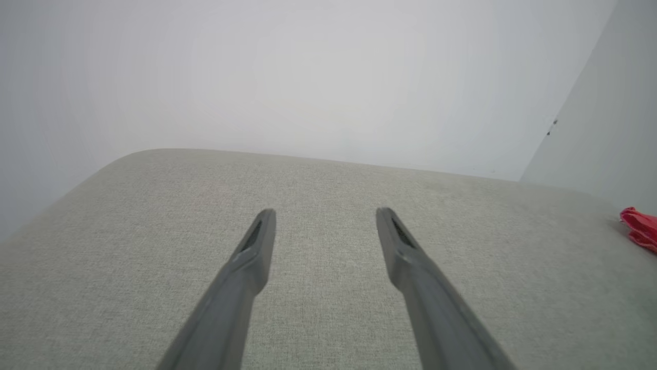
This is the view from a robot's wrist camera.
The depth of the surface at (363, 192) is 396 mm.
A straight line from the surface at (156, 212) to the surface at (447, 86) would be 661 mm long.
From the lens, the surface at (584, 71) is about 639 mm away.
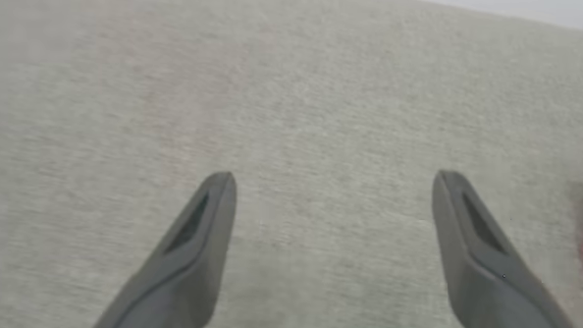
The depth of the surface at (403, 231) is 200 mm.
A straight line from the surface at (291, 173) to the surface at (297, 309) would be 59 mm long.
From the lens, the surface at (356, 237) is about 197 mm away.
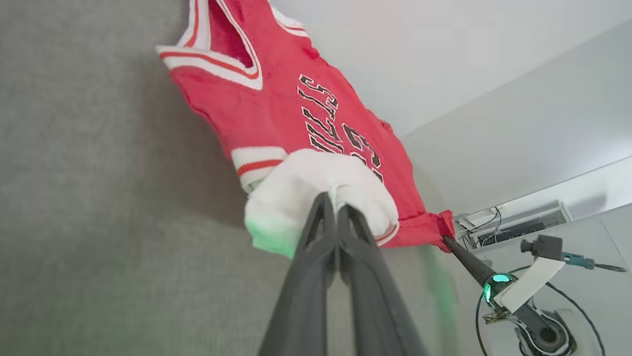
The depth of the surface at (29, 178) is 132 mm.
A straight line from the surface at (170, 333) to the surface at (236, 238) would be 61 mm long.
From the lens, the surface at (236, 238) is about 193 mm away.
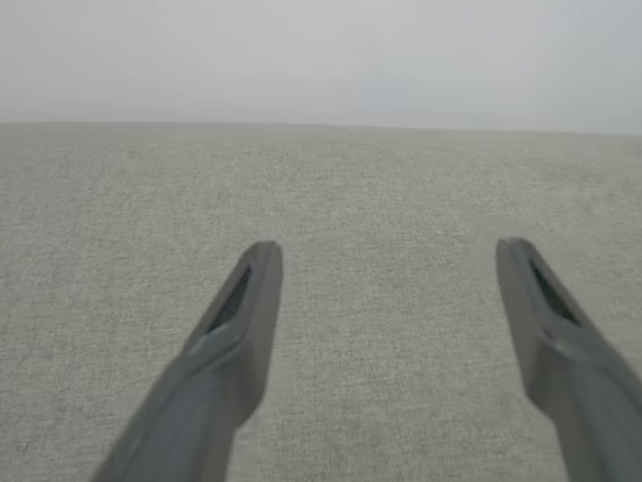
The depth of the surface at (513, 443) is 219 mm.
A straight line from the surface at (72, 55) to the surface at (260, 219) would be 345 mm long.
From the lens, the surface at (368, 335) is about 259 mm away.
